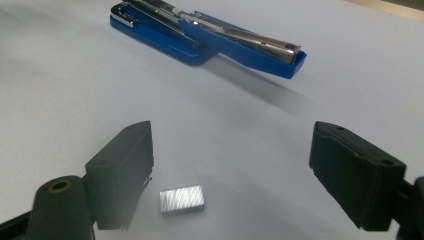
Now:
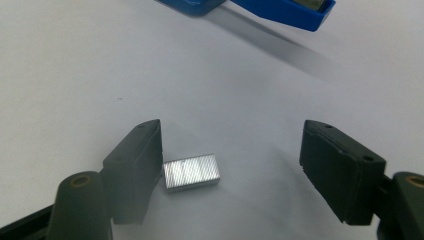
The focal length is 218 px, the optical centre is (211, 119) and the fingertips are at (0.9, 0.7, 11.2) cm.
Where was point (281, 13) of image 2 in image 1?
[262, 64]
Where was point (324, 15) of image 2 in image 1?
[295, 67]
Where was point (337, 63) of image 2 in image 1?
[317, 102]
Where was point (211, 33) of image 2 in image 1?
[207, 79]
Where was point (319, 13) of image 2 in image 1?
[291, 65]
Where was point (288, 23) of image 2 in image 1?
[269, 72]
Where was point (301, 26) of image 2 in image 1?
[279, 74]
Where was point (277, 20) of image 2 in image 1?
[260, 69]
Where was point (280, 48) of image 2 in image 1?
[266, 91]
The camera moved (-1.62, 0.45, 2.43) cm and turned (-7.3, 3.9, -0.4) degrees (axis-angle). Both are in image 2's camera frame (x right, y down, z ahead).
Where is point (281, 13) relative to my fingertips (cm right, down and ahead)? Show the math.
In image 1: (262, 64)
Lens distortion: small
Corrected for the turn = (262, 64) rotated by (7.3, -3.9, 0.4) degrees = (249, 35)
Shift in x = 249 - 281 = -32 px
Pixels from centre = 249 - 211 = 38 px
Depth = (focal length × move right - pixels from centre × move ahead) / shift = (218 × (-1.62) - 38 × 2.43) / (-32) = (-353.16 - 92.34) / (-32) = -445.5 / (-32) = 13.9 cm
Right of the camera = (x - centre x) × depth / focal length = (281 - 211) × 13.9 / 218 = 4.5 cm
Down from the camera = (y - centre y) × depth / focal length = (13 - 119) × 13.9 / 218 = -6.8 cm
Offset = (right, down, depth) - fingertips = (4.5, -6.8, 13.9) - (0.9, 0.7, 11.2) = (3.6, -7.5, 2.7) cm
If I closed now, would that point be between the fingertips? no
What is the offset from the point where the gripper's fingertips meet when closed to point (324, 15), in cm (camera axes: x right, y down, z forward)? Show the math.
In image 1: (295, 67)
Lens distortion: small
Corrected for the turn = (295, 67) rotated by (7.3, -3.9, 0.4) degrees = (282, 39)
Shift in x = 282 - 324 = -42 px
Pixels from centre = 282 - 211 = 71 px
Depth = (focal length × move right - pixels from centre × move ahead) / shift = (218 × (-1.62) - 71 × 2.43) / (-42) = (-353.16 - 172.53) / (-42) = -525.69 / (-42) = 12.5 cm
Right of the camera = (x - centre x) × depth / focal length = (324 - 211) × 12.5 / 218 = 6.5 cm
Down from the camera = (y - centre y) × depth / focal length = (15 - 119) × 12.5 / 218 = -6.0 cm
Offset = (right, down, depth) - fingertips = (6.5, -6.0, 12.5) - (0.9, 0.7, 11.2) = (5.6, -6.7, 1.3) cm
If I closed now, would that point be between the fingertips? no
